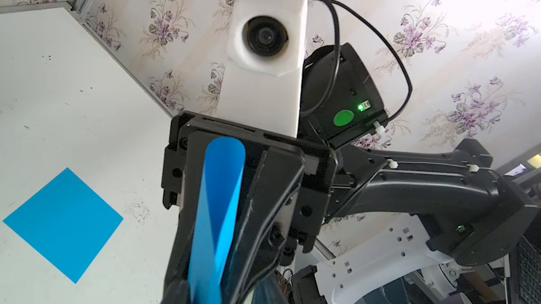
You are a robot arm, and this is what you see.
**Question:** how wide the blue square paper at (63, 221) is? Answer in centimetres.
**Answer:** 11.9

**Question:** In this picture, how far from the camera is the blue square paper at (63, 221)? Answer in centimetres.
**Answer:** 43.6

